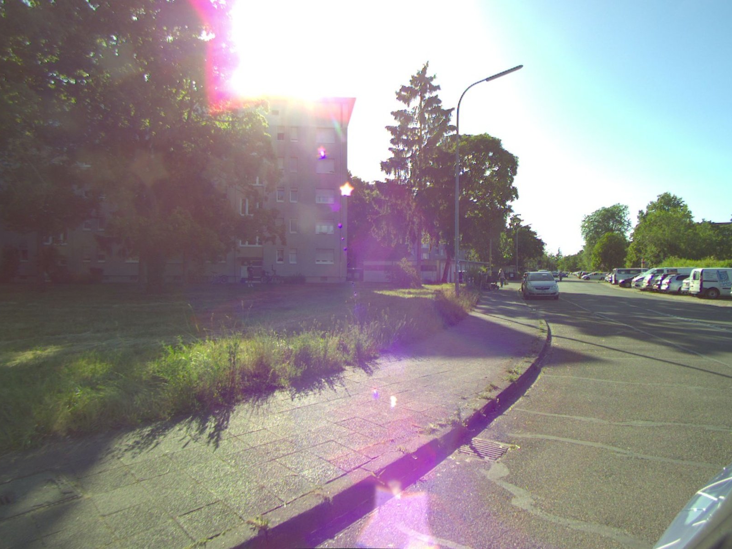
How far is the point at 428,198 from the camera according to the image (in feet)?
110

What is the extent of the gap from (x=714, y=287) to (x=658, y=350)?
2370 centimetres

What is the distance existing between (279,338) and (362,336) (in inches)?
58.4

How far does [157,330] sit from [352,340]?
405cm

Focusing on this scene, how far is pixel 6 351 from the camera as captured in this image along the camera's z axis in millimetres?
6538

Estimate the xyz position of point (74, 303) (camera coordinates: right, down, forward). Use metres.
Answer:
(-12.09, 1.15, 18.37)

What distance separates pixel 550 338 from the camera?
34.4 feet

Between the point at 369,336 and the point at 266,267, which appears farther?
the point at 266,267

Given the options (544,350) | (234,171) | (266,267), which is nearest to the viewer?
(544,350)

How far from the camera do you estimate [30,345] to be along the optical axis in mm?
6824

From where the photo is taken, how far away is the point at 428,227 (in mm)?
32958

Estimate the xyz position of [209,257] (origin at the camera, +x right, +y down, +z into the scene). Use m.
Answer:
(-12.05, -1.29, 34.41)

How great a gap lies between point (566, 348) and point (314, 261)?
32671 millimetres

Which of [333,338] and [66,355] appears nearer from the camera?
[66,355]

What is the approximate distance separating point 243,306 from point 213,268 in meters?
23.9

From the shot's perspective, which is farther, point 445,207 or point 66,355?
point 445,207

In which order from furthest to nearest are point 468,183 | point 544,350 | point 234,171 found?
point 468,183, point 234,171, point 544,350

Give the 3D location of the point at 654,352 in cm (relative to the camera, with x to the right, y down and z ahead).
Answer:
(544, 142, 880)

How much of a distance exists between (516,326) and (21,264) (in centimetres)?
4192

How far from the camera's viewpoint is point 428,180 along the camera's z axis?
3383 centimetres

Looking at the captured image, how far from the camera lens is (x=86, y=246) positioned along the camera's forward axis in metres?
38.2

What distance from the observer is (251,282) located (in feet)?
132

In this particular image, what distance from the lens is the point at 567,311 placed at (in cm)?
1731
